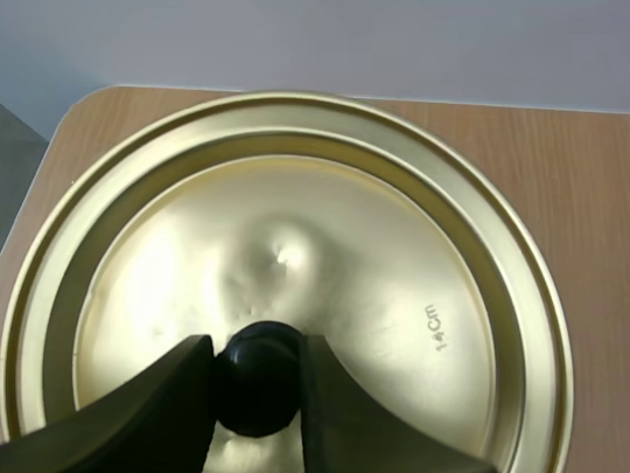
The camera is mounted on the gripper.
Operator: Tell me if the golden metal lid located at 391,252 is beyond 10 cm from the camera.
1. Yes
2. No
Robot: 1
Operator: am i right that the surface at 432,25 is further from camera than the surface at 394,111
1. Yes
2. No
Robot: 2
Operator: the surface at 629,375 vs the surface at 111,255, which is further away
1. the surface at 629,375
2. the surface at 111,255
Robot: 1
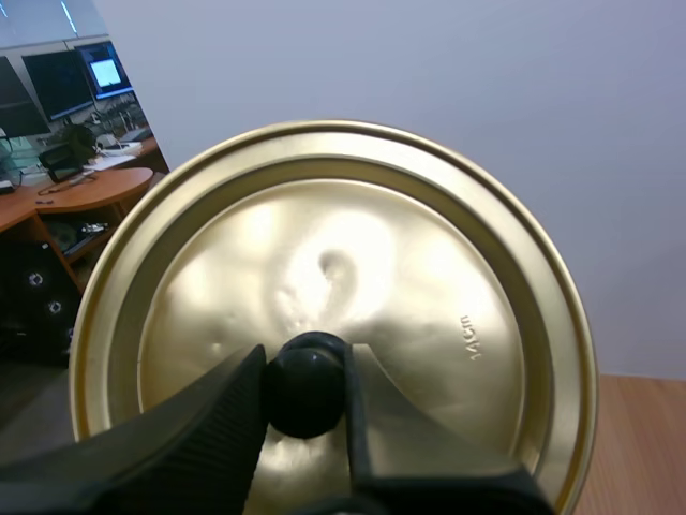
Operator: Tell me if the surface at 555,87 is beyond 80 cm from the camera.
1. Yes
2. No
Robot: 2
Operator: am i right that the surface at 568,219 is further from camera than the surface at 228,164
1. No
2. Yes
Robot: 2
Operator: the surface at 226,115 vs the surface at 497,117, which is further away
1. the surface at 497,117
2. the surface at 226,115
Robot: 2
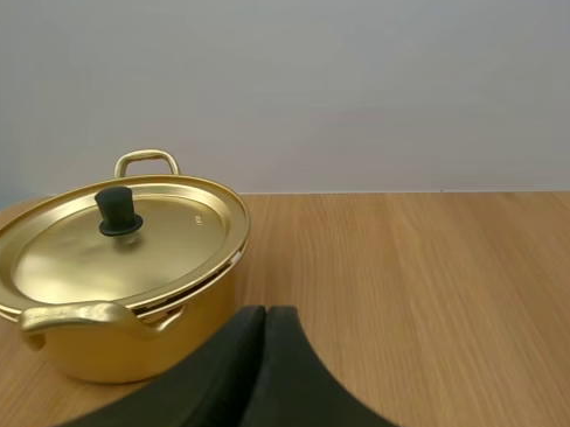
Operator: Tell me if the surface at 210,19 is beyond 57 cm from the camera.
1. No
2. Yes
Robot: 1
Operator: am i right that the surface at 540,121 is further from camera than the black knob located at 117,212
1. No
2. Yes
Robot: 2
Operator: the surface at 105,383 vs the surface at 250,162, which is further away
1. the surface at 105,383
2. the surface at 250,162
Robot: 2
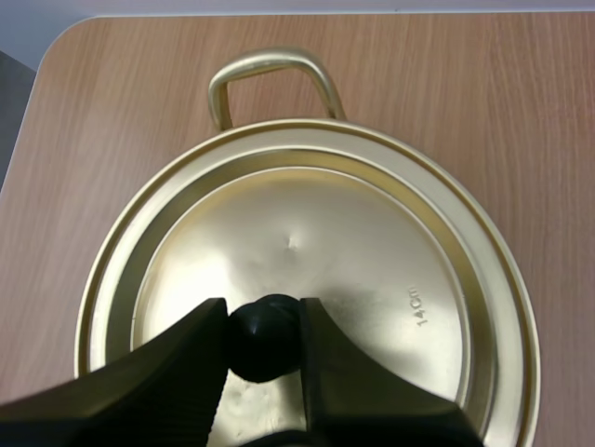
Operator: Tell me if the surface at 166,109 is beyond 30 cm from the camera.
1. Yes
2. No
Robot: 2
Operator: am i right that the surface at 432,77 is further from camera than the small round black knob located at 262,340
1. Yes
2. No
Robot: 1
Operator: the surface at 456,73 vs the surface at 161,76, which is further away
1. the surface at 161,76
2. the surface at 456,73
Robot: 1
